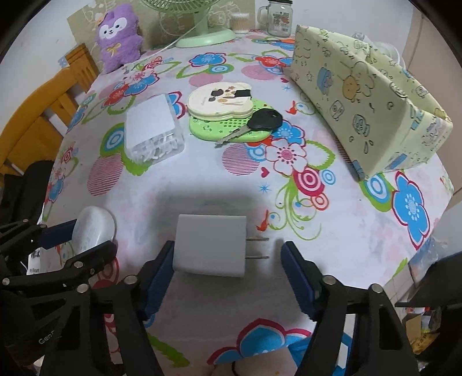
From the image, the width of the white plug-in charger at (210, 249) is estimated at 4.6cm.
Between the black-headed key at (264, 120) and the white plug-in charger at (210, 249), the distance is 13.2cm.
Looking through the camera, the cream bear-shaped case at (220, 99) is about 17.8cm away.
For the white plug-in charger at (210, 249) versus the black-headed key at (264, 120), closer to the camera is the white plug-in charger.
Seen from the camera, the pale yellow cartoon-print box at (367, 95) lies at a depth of 9.8cm.
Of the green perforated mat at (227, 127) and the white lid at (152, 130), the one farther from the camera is the green perforated mat.
